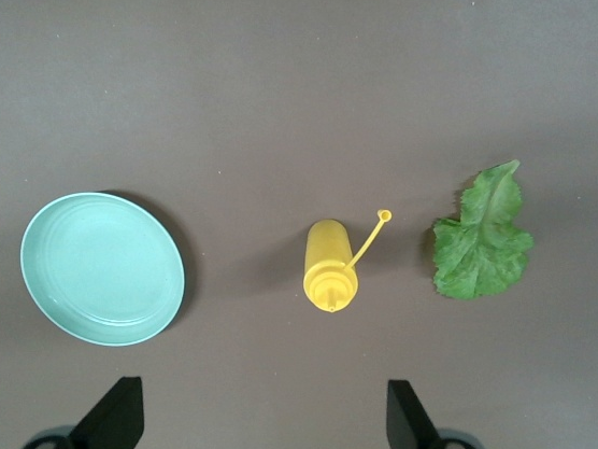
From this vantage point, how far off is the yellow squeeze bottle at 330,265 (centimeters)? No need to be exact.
36 centimeters
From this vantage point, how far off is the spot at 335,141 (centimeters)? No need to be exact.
47 centimeters
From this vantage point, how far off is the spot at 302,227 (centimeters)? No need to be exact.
49 centimeters
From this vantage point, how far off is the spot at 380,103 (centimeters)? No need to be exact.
45 centimeters
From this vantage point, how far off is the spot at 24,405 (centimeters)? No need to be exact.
58 centimeters
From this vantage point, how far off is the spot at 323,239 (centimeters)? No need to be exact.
42 centimeters
